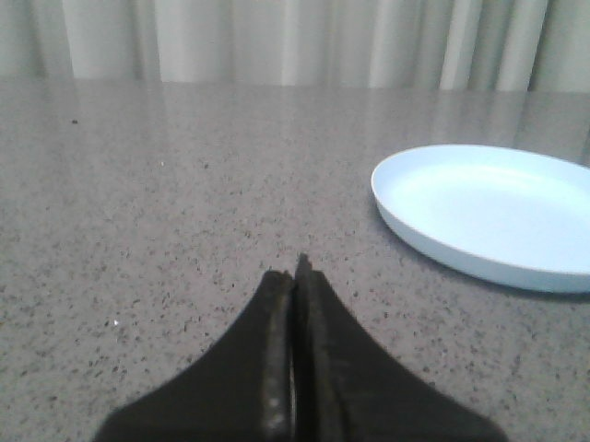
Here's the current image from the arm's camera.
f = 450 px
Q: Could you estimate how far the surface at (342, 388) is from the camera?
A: about 0.065 metres
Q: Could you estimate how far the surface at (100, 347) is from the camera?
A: about 0.202 metres
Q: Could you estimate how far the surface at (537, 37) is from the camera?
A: about 0.670 metres
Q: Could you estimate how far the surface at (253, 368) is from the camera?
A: about 0.069 metres
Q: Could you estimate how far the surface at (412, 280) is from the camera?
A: about 0.253 metres
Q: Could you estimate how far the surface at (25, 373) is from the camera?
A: about 0.188 metres
